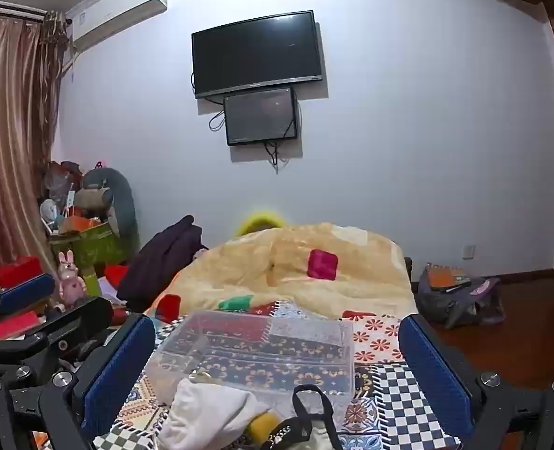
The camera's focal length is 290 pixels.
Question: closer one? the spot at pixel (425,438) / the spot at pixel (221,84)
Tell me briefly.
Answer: Closer: the spot at pixel (425,438)

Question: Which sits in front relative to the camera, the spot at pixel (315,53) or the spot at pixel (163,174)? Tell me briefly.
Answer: Should be the spot at pixel (315,53).

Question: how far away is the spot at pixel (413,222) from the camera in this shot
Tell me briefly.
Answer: About 156 centimetres.

